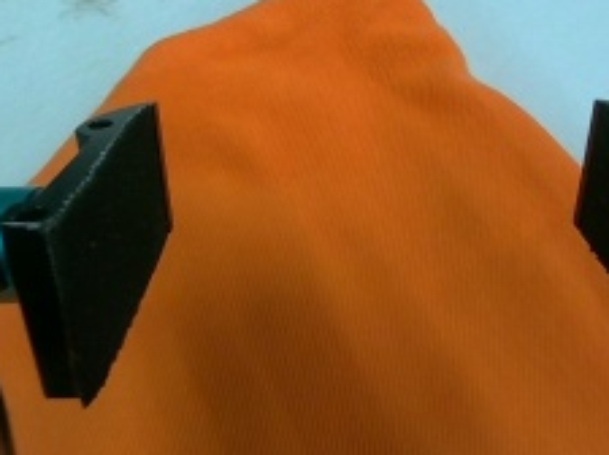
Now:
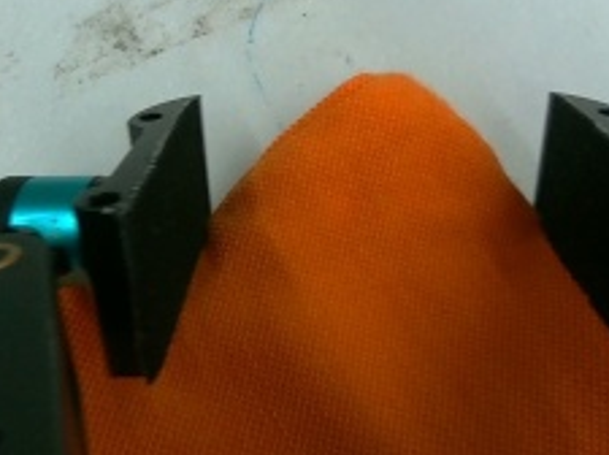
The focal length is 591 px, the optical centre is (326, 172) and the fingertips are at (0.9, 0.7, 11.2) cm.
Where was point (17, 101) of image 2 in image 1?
[135, 4]
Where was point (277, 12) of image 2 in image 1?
out of view
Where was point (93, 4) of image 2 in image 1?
out of view
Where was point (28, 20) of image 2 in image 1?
out of view
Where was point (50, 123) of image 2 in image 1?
[155, 16]
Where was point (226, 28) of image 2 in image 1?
out of view
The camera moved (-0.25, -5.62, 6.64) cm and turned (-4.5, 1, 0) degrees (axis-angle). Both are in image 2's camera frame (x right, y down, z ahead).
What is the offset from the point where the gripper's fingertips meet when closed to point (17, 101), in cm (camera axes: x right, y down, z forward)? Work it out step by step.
Same point in image 1: (135, 4)
Lens distortion: small
Without the rotation = (135, 4) rotated by (4.5, -1, 0) degrees = (118, -49)
Shift in y = -49 - 101 = -150 px
Pixels from centre = -49 - 172 = -221 px
Depth = (focal length * move down - pixels from centre * move ahead) / shift = (591 * (-5.62) - (-221) * 6.64) / (-150) = (-3321.42 - (-1467.44)) / (-150) = -1853.98 / (-150) = 12.4 cm
Right of the camera = (x - centre x) * depth / focal length = (17 - 326) * 12.4 / 591 = -6.5 cm
Down from the camera = (y - centre y) * depth / focal length = (101 - 172) * 12.4 / 591 = -1.5 cm
From the fingertips = (right, down, depth) - fingertips = (-6.5, -1.5, 12.4) - (0.9, 0.7, 11.2) = (-7.4, -2.2, 1.2) cm
Between the fingers? no
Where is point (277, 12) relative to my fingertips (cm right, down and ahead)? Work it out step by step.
Same point in image 1: out of view, so can't triangulate
Depth by eye ~ 12.9 cm
Right of the camera = (x - centre x) * depth / focal length = (277 - 326) * 12.9 / 591 = -1.1 cm
Down from the camera = (y - centre y) * depth / focal length = (12 - 172) * 12.9 / 591 = -3.5 cm
From the fingertips = (right, down, depth) - fingertips = (-1.1, -3.5, 12.9) - (0.9, 0.7, 11.2) = (-2.0, -4.2, 1.7) cm
Between the fingers? no
